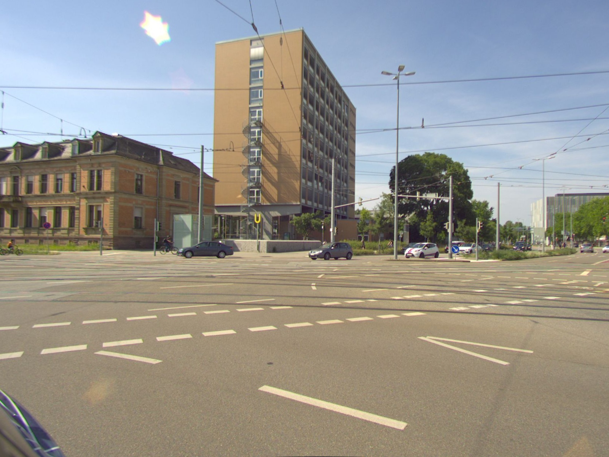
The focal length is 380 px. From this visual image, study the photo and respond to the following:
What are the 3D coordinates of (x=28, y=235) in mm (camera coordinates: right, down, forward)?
(-35785, 864, 51125)

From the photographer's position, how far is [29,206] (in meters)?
51.3

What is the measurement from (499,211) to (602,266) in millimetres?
12171

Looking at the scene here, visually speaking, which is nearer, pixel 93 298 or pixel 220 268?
pixel 93 298

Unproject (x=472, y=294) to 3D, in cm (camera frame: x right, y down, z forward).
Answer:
(494, 188, 1094)

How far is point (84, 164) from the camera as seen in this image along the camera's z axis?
4697 cm

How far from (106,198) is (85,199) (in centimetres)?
317

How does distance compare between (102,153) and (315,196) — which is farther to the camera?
(315,196)

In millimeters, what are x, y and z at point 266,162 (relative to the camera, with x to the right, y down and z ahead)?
(-6860, -11772, 69493)

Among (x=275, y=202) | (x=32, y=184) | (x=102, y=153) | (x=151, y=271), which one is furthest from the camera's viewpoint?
(x=275, y=202)

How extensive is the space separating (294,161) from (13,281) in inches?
2215

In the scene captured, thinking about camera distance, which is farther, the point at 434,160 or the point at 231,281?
the point at 434,160

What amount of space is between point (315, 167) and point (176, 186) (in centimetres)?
3018

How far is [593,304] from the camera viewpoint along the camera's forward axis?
906cm

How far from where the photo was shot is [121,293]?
35.6 feet

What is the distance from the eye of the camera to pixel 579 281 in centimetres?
1494

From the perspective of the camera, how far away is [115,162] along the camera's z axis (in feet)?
149

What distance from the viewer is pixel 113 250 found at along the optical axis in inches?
1769

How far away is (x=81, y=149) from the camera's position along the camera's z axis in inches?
1923

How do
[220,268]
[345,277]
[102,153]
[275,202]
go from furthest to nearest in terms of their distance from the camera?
[275,202], [102,153], [220,268], [345,277]

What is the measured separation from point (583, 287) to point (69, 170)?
54.0 m

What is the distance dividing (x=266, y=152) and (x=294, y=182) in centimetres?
783

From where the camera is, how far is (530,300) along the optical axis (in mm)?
9761
